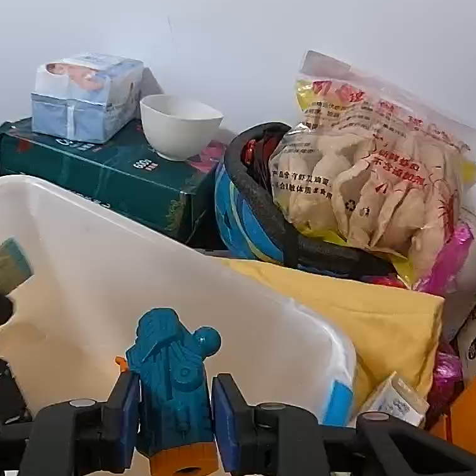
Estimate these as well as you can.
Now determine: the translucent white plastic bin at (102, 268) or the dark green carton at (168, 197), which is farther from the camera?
Farther: the dark green carton
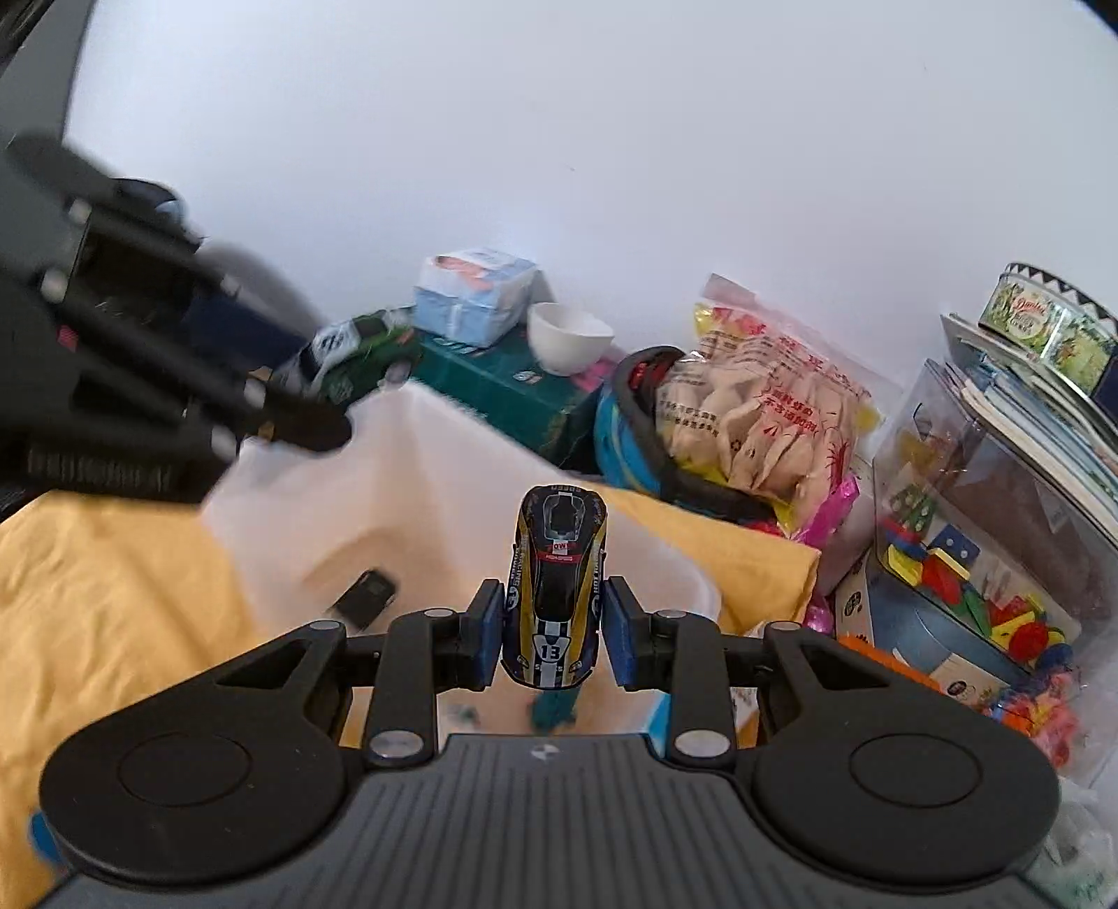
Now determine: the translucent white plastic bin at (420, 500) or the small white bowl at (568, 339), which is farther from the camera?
Farther: the small white bowl
